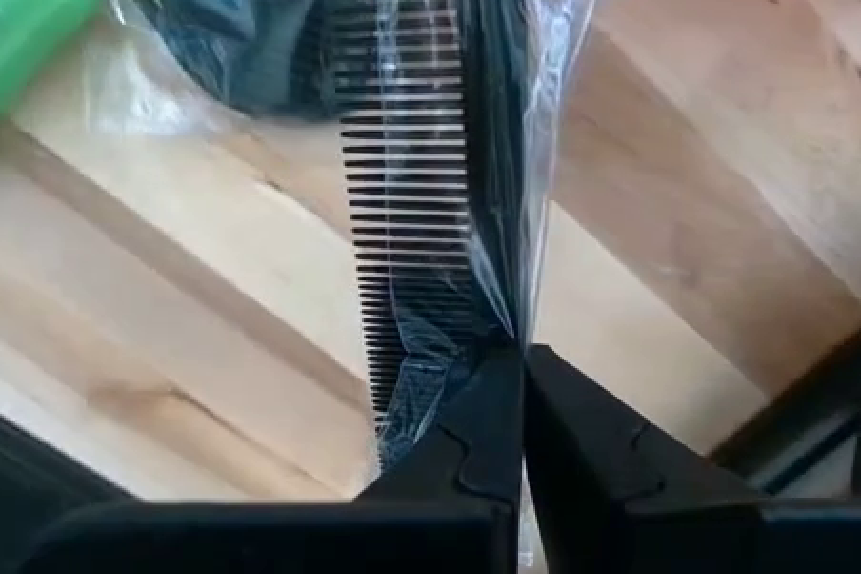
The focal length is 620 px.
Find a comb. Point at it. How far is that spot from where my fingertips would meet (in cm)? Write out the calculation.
Where the fingertips would meet: at (532, 370), depth ≈ 10.9 cm
Comb: at (425, 10), depth ≈ 9.7 cm
Ahead = object depth - fingertip depth = 9.7 - 10.9 = -1.2 cm
Right of the fingertips ≈ -1.8 cm
Down from the fingertips ≈ -5.8 cm
Total distance = √(ahead² + right² + down²) = √((-1.2)² + (-1.8)² + (-5.8)²) = 6.2 cm
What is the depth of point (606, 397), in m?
0.08
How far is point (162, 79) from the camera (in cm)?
17.2
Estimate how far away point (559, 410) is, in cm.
7.9
